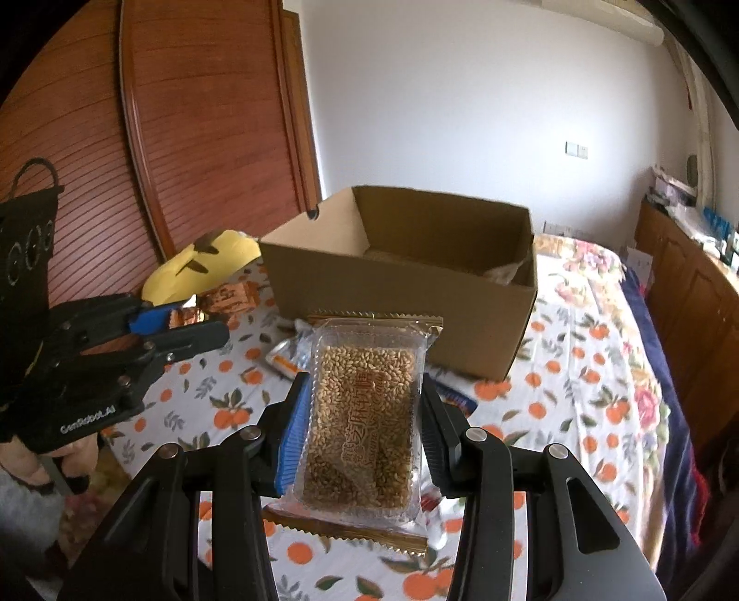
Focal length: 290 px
**Question:** Next, the distance between the surface at (150, 157) and the surface at (278, 317). Answer in millimetres. Just the number.
**Answer:** 663

**Question:** From the camera's point of view, is the surface at (150, 157) or the surface at (313, 172) farther away?
**Answer:** surface at (313, 172)

**Question:** Where along the depth axis is the surface at (347, 146), counting from the camera, in millimetres? Just the number.
**Answer:** 1968

**Question:** the surface at (183, 285) further than 900 mm from cam
**Answer:** Nope.

**Question:** What's the difference between how far the surface at (501, 262) is and how far the surface at (527, 393) is from the camera, in millimetres? Just the number.
**Answer:** 161

